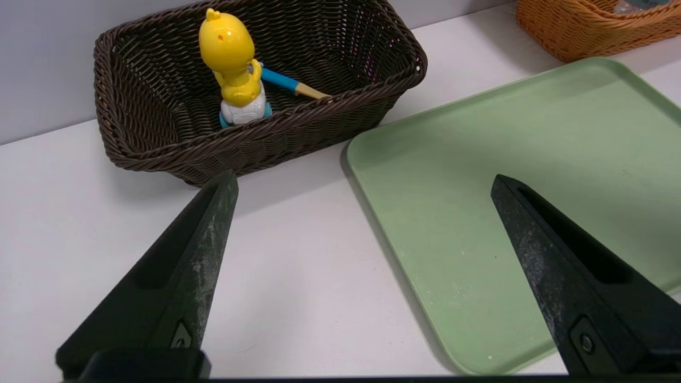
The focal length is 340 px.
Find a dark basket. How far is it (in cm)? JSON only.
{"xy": [298, 127], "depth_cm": 30.6}
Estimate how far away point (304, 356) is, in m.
0.284
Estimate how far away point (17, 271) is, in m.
0.337
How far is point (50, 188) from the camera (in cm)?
38.8
